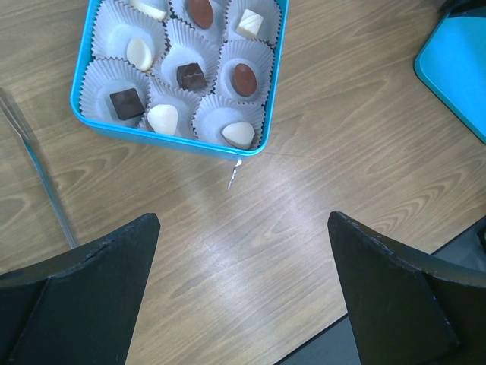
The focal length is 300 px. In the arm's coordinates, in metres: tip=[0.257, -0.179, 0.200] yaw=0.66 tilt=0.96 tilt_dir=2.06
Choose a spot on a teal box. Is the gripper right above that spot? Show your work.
Teal box: at (114, 131)
Going straight down, the gripper lands at: (203, 208)
Offset right in the image ≈ -0.087 m
Offset up in the image ≈ 0.072 m
Image right, in the arm's axes = (cos(yaw), sin(yaw)) = (cos(0.66), sin(0.66)) = (0.790, 0.613)
Image up, in the arm's axes = (-sin(yaw), cos(yaw)) = (-0.613, 0.790)
Move = offset right × image right + offset up × image up = -0.087 × (0.790, 0.613) + 0.072 × (-0.613, 0.790) = (-0.113, 0.004) m
Goal = tip + move = (0.257, -0.179) + (-0.113, 0.004) = (0.144, -0.175) m
Length of the move = √((-0.113)² + 0.004²) = 0.113 m
Lined up (within 0.02 m)? 0.113 ≥ 0.02, so no
